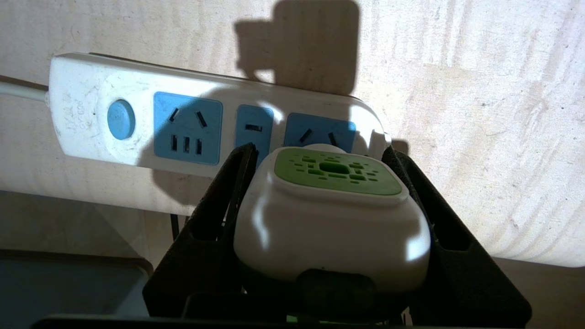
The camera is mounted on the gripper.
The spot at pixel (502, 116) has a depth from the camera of 14 cm.
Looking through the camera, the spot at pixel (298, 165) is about 9 cm away.
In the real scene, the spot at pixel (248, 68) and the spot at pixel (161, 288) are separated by 10 cm, point to point.
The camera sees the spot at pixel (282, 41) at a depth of 13 cm.
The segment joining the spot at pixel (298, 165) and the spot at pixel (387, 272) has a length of 4 cm.
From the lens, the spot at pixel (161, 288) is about 7 cm away.
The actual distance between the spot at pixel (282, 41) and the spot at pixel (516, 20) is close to 10 cm.
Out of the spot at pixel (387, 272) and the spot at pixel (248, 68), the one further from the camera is the spot at pixel (248, 68).
